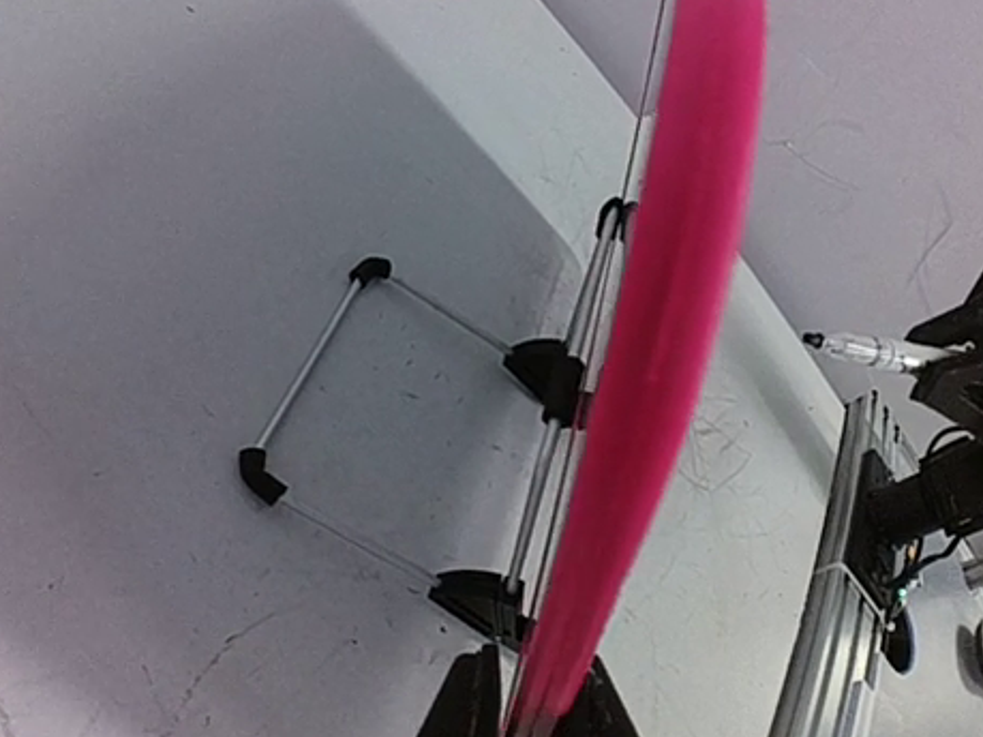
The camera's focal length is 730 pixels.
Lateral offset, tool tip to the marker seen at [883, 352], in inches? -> Right: 4.1in.
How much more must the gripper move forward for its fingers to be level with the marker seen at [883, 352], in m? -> ~0.115m.
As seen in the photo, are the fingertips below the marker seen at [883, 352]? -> Yes.
